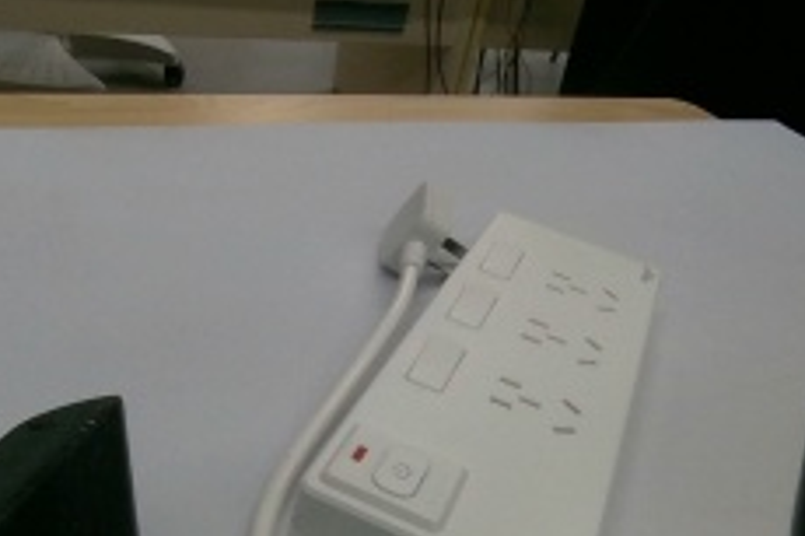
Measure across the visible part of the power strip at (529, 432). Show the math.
Actual span ≈ 8.4 cm
Edges: (383, 367), (614, 470)
Span in the image = sqrt((614 - 383)^2 + (470 - 367)^2) = 253 px
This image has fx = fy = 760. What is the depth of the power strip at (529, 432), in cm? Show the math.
Depth = focal length * actual span / span in the image = 760 * 8.4 / 253 = 25.2 cm
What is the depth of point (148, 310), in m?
0.31
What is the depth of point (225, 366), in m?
0.29
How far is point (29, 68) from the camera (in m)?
1.72
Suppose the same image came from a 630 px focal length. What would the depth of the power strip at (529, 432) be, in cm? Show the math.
Depth = focal length * actual span / span in the image = 630 * 8.4 / 253 = 20.9 cm
